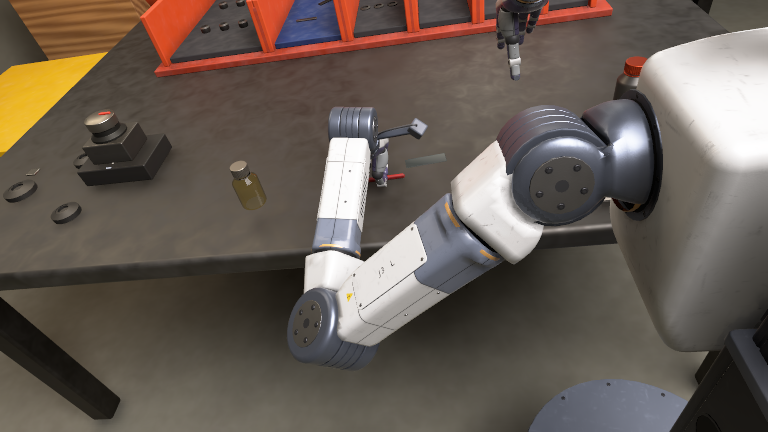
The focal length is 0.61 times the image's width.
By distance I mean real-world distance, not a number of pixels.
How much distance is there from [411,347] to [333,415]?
314 mm

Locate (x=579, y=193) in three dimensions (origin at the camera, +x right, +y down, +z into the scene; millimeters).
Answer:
(178, -20, 429)

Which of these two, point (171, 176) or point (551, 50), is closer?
point (171, 176)

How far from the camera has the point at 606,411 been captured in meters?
1.031

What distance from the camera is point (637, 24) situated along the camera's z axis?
1.273 m

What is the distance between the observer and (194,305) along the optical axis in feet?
5.829

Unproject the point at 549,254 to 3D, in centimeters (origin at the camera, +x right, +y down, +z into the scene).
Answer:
(59.4, 13.8, 169.2)

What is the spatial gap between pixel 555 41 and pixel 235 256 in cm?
100.4

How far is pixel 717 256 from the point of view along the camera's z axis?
1.255 feet

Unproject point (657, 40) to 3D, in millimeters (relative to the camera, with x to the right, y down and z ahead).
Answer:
(693, -445, 1196)

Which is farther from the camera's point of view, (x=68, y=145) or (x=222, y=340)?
(x=222, y=340)

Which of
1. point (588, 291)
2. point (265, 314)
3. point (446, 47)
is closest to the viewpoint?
point (446, 47)

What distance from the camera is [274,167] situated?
1053 millimetres

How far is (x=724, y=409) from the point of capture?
45.8 centimetres

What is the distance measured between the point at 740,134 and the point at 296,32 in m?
1.385

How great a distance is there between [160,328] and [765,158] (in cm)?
182.4

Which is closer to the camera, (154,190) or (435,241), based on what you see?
(435,241)

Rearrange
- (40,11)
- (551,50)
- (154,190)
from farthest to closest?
(40,11), (551,50), (154,190)

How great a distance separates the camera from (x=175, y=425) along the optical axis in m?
1.441

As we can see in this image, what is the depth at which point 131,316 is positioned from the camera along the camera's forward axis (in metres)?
1.785

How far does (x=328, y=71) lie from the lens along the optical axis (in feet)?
4.451

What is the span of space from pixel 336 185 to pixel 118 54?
4.836 feet

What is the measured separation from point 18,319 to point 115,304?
2.185 ft
